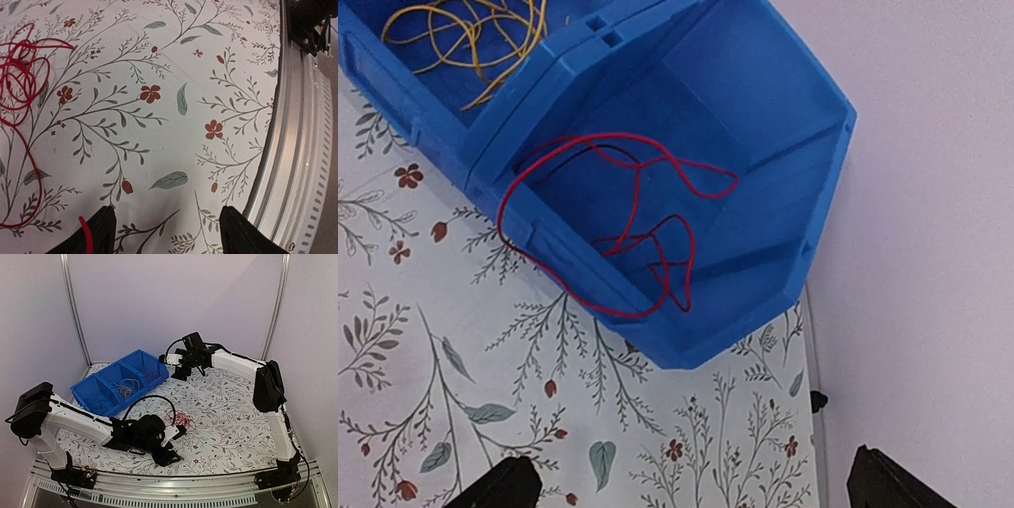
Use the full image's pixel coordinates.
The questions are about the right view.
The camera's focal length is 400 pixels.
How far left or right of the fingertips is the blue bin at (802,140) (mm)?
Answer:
Around 94 mm to the right.
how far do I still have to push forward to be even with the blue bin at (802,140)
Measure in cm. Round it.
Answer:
25 cm.
